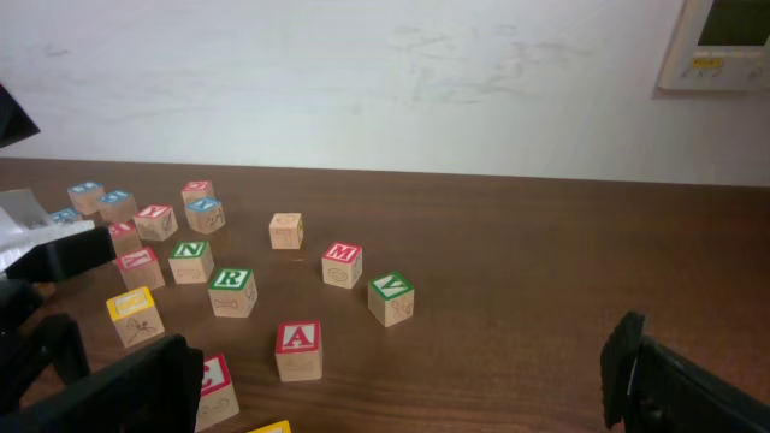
the cube at (391, 290) lateral offset from jaws (metres)	right by 0.007
left or right from the jaws to the block at (297, 344)	left
the cube at (391, 290) forward distance from tips along the approach axis (metres)	0.201
forward reach from fingertips to the block at (297, 344) (metres)	0.142
